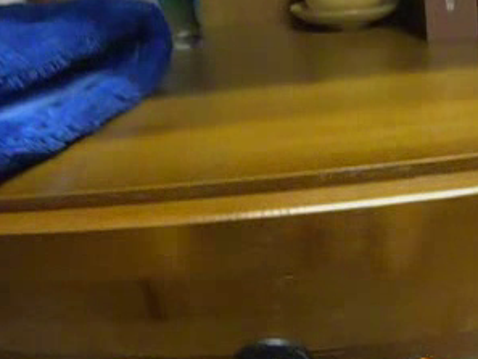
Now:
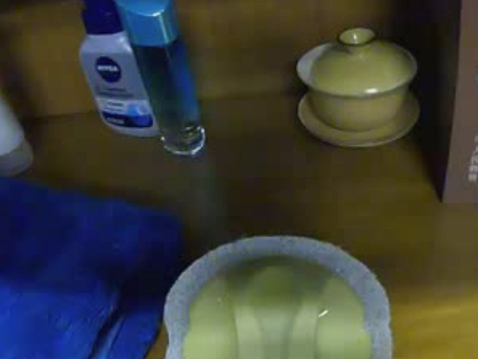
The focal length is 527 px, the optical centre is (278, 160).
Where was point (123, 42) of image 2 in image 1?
out of view
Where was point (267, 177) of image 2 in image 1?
[260, 47]
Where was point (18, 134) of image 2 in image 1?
hidden
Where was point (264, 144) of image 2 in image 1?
[259, 37]
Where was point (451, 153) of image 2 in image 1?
out of view
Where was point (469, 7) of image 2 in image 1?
out of view
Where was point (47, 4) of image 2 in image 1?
out of view
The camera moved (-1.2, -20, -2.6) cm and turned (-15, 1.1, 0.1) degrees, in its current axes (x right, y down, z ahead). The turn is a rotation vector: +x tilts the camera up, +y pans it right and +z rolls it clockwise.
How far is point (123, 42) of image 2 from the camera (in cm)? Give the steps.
Match in image 1: out of view, so can't triangulate
Depth ≈ 35.0 cm
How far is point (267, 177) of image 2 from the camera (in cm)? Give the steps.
Match in image 1: (260, 47)
Lens distortion: too large to triangulate
Depth ≈ 36.0 cm
